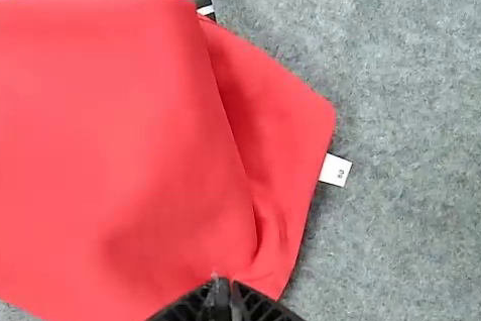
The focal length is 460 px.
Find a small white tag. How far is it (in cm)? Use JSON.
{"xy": [337, 168], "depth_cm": 24.7}
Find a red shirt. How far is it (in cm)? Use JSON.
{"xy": [89, 151], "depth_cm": 18.6}
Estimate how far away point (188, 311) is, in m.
0.121
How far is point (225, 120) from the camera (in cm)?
21.3
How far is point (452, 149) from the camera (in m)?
0.270
